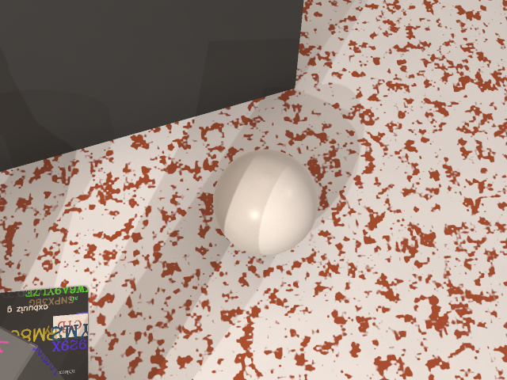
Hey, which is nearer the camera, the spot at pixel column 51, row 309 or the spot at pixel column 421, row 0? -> the spot at pixel column 51, row 309
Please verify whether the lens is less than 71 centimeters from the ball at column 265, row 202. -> yes
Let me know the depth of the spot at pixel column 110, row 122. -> 46.7 centimeters
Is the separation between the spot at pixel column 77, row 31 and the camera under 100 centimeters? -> yes
